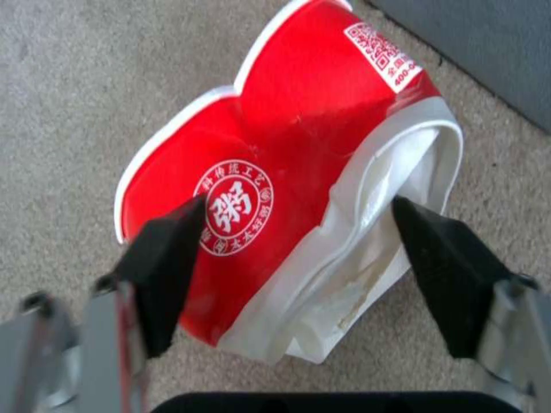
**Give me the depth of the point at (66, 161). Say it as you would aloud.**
Seven inches

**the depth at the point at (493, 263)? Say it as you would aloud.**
Three inches

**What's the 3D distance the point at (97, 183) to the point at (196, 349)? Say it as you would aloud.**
Four inches

